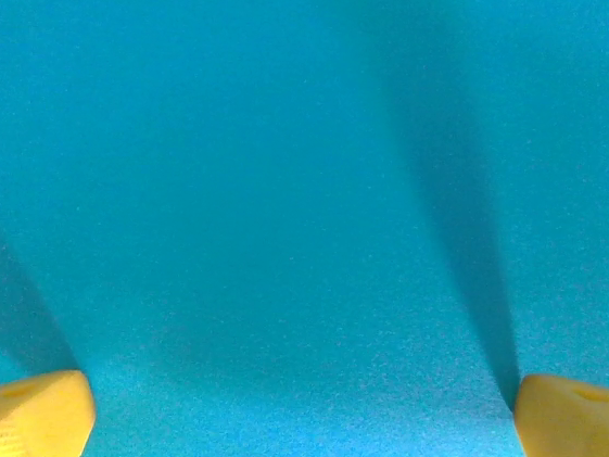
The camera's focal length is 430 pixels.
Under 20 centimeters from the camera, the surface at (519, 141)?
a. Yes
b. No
a
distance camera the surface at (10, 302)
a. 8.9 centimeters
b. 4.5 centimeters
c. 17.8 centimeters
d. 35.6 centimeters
a
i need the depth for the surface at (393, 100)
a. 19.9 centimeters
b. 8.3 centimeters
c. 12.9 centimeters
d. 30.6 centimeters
b
